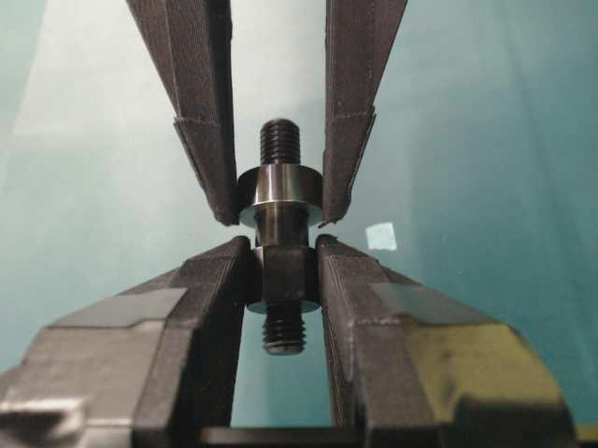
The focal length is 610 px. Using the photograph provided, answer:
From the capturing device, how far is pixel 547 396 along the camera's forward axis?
2.67 inches

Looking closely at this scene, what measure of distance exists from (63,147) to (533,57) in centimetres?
23.8

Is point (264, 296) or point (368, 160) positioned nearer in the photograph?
point (264, 296)

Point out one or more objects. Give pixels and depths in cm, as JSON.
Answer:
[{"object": "washer", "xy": [280, 191], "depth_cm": 16.1}, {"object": "shaft", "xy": [283, 273], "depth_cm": 15.5}, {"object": "pale tape scrap", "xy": [380, 235], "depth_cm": 26.0}]

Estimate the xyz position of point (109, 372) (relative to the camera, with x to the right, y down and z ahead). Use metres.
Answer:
(-0.022, 0.016, 0.071)

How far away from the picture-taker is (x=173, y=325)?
0.081 metres

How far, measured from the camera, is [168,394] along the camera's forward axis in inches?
2.70

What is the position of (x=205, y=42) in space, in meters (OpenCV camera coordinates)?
(-0.019, -0.040, 0.128)

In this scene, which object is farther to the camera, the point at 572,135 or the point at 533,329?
the point at 572,135

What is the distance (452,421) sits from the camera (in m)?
0.065

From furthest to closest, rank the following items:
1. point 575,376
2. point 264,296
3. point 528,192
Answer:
1. point 528,192
2. point 575,376
3. point 264,296

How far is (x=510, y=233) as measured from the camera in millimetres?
252

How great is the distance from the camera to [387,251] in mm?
256

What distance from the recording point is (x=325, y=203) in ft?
0.535

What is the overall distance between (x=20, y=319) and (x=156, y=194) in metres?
0.082

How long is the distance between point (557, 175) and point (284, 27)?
16.1 centimetres

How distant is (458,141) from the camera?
277 millimetres

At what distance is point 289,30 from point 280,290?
0.695 ft
